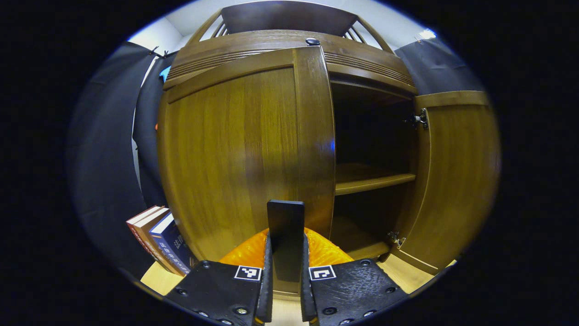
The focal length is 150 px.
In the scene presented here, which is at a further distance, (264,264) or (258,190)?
(258,190)

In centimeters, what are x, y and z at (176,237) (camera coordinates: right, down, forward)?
(-28.9, 21.4, 24.4)

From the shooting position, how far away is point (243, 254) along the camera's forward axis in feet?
0.292

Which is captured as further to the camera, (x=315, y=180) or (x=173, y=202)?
(x=173, y=202)

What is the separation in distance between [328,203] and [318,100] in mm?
126

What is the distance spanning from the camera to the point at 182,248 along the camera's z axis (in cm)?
25.0

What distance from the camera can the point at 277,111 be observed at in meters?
0.145

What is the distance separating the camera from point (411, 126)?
26.1 cm

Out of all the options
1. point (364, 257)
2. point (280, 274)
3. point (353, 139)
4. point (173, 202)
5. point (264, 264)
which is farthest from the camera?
point (353, 139)

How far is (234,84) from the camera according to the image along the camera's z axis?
0.469ft

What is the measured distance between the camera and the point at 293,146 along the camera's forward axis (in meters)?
0.149

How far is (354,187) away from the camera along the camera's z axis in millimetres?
237

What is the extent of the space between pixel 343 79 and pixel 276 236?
10.98 inches

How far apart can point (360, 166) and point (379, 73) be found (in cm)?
31.8

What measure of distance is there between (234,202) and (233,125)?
10.8 cm

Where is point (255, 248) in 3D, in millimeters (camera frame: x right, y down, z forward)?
(-27, 79, 99)

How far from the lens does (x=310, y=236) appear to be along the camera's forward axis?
0.380 ft

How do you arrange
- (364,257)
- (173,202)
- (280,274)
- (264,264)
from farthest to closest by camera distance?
(364,257) > (173,202) > (280,274) > (264,264)

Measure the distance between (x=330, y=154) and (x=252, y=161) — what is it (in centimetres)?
8.6

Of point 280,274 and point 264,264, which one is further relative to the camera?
point 280,274

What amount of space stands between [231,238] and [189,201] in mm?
92

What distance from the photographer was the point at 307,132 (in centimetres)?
14.3

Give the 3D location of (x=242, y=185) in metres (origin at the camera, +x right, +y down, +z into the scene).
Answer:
(-0.056, 0.030, 0.169)
